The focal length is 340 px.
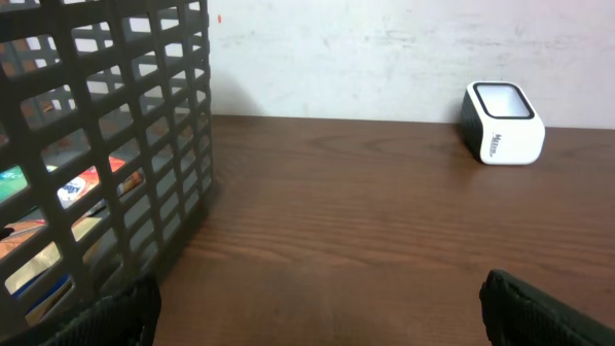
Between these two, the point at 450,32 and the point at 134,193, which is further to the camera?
the point at 450,32

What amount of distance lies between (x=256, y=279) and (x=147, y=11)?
0.224 meters

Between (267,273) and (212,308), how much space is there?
0.056 meters

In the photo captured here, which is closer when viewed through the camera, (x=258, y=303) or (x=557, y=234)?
(x=258, y=303)

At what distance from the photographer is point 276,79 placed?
59.5 cm

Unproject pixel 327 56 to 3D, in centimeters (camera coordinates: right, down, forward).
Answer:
(3.4, -19.8, 56.6)

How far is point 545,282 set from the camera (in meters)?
0.294

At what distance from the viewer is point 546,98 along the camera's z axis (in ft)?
1.849

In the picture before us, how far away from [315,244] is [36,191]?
238 mm

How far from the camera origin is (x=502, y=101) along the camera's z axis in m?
0.482

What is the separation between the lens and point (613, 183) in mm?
428

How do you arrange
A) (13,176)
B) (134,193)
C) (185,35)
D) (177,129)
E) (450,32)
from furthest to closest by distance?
(450,32), (13,176), (177,129), (185,35), (134,193)

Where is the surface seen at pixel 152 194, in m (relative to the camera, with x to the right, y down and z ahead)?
(-0.116, 0.016, 0.255)

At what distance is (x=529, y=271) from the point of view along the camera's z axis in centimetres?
30.6

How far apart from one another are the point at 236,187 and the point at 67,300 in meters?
0.252

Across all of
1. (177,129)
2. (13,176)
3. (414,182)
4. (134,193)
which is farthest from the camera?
(414,182)

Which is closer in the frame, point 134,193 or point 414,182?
point 134,193

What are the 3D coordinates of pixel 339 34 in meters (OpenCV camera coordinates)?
(0.054, -0.227, 0.545)

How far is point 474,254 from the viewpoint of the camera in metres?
0.325

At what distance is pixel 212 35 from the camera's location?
1.864 ft

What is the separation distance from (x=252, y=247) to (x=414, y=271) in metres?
0.160

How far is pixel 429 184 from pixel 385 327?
0.221 meters

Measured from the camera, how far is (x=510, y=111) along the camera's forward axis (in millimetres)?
467
